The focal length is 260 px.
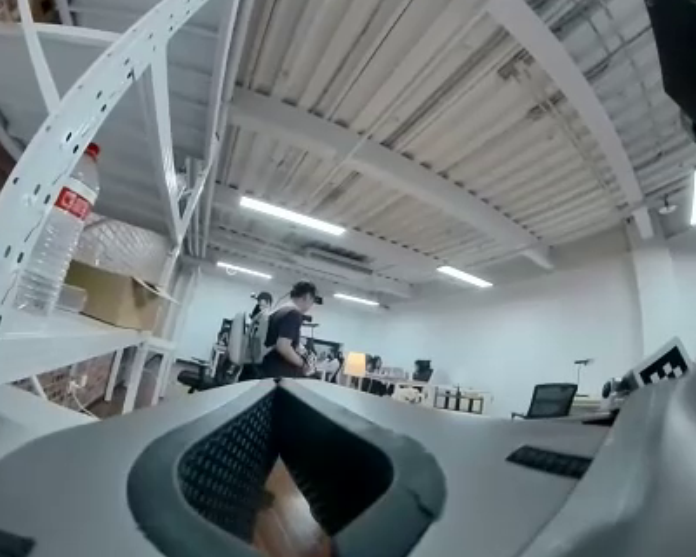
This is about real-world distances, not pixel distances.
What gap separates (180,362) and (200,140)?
5.29 m

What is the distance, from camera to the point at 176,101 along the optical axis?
2.397 ft

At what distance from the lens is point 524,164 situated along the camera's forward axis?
2.46 m

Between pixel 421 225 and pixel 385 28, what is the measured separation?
2.80 meters

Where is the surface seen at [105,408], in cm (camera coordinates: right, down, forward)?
(-216.5, 134.9, 174.5)

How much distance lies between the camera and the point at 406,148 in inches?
96.27

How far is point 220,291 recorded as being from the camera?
17.043 ft

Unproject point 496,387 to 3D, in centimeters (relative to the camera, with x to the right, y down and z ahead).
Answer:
(254.0, 185.2, 430.4)

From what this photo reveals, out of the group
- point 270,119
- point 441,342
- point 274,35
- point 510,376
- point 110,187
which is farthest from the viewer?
point 441,342

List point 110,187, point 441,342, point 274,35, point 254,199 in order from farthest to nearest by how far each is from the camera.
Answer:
point 441,342
point 254,199
point 274,35
point 110,187

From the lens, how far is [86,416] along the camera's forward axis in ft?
2.14

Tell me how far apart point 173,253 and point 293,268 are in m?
4.25

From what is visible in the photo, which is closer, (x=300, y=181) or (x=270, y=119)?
(x=270, y=119)

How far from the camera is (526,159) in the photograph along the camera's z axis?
238.3 centimetres

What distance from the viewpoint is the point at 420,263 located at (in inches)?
186.44

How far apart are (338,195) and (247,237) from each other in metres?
2.31

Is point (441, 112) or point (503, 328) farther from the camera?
point (503, 328)

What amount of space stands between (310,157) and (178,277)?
4180 millimetres

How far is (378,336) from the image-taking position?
5951 mm

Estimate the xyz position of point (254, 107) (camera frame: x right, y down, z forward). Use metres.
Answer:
(-0.717, -1.412, 1.785)

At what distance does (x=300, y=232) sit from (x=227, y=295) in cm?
228.0

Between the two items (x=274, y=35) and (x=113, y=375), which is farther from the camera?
(x=113, y=375)

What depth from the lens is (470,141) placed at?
89.45 inches
